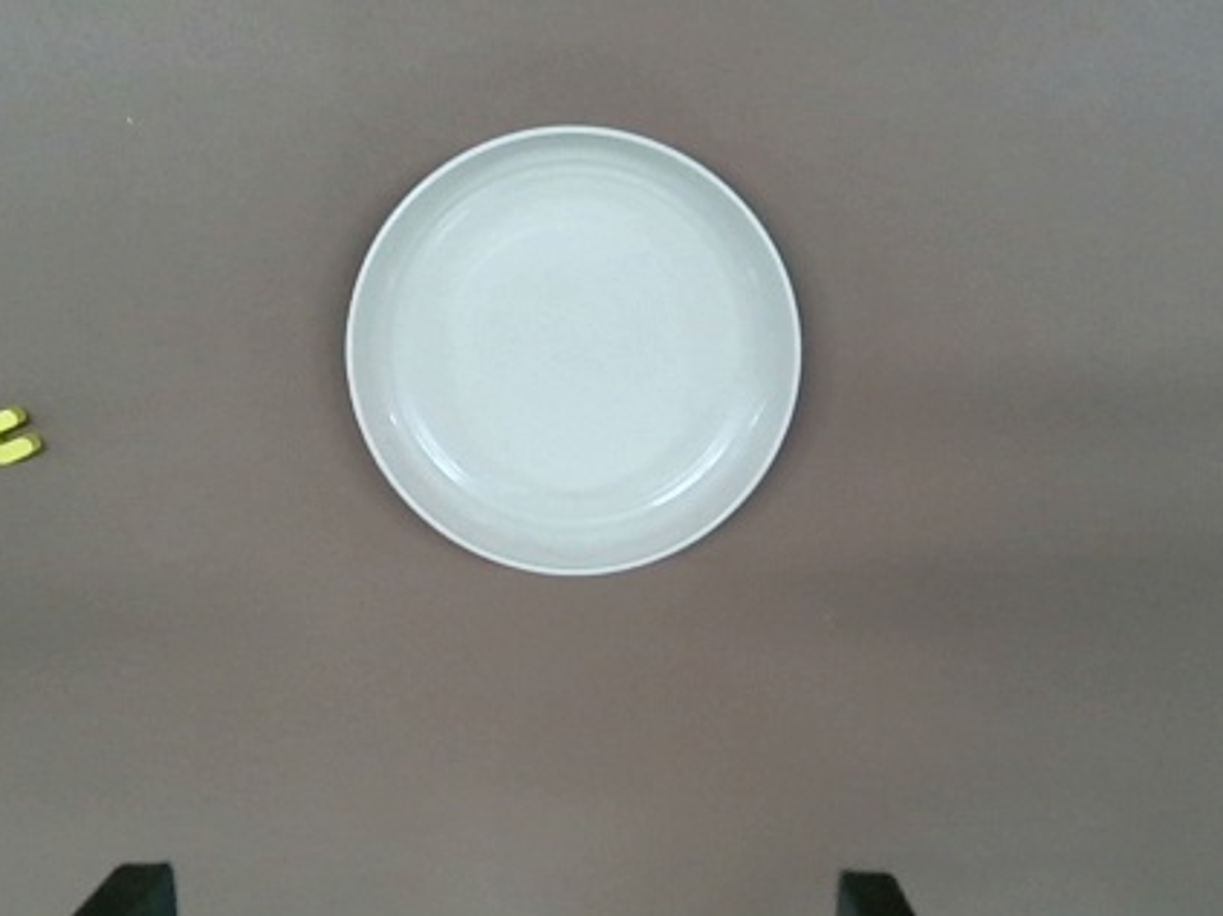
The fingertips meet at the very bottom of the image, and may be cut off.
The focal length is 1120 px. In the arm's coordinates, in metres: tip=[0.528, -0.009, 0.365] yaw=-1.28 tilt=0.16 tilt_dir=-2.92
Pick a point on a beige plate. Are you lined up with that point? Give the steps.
Beige plate: pixel (573, 351)
Going straight down, the gripper lands at: (567, 401)
Gap right in the picture: about 0.003 m
Gap up in the picture: about 0.023 m
Picture right, in the arm's axes = (cos(yaw), sin(yaw)) = (cos(-1.28), sin(-1.28)) = (0.287, -0.958)
Picture up, in the arm's axes = (-sin(yaw), cos(yaw)) = (0.958, 0.287)
Move = gap right * picture right + gap up * picture up = 0.003 * (0.287, -0.958) + 0.023 * (0.958, 0.287) = (0.023, 0.004) m
Goal = tip + move = (0.528, -0.009) + (0.023, 0.004) = (0.551, -0.005) m
Distance to move = sqrt(0.023^2 + 0.004^2) = 0.023 m
Lined up (within 0.02 m)? 0.023 >= 0.02, so no
